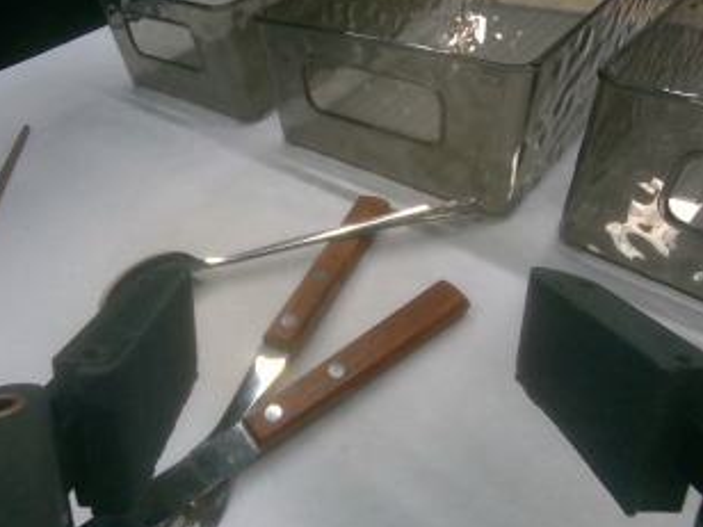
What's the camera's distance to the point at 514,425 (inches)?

6.8

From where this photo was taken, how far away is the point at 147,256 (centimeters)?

24.9

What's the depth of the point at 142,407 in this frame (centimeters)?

7.0

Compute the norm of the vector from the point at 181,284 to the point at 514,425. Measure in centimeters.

13.1

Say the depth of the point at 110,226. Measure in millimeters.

269

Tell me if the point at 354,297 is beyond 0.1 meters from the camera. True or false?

True

